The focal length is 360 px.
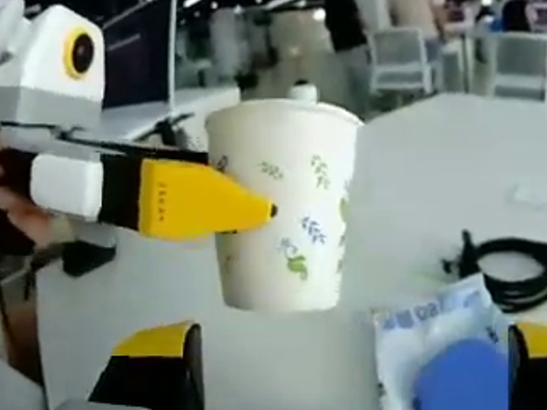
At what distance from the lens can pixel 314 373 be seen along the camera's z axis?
257mm

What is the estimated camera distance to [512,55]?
70.73 inches

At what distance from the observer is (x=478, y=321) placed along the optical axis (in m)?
0.243

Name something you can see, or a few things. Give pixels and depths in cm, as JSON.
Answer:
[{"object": "paper cup", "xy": [287, 205], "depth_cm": 13.4}]

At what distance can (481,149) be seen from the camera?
0.556 m

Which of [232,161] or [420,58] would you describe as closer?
[232,161]

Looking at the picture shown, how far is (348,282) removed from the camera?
34.7 centimetres

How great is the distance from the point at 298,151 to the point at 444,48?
10.995ft

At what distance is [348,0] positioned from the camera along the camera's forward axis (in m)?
3.012

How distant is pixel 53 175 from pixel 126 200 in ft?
0.105

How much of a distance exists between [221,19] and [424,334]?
5.375 meters

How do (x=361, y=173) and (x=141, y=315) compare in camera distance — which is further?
(x=361, y=173)

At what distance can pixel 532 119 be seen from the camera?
0.647m

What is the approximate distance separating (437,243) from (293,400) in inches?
9.13

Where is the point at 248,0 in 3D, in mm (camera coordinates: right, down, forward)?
(-514, -3029, 4812)

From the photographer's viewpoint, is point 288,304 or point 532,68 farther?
point 532,68

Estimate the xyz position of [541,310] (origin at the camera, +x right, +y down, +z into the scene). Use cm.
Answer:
(21.7, 9.7, 23.1)

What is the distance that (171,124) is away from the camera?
0.642m
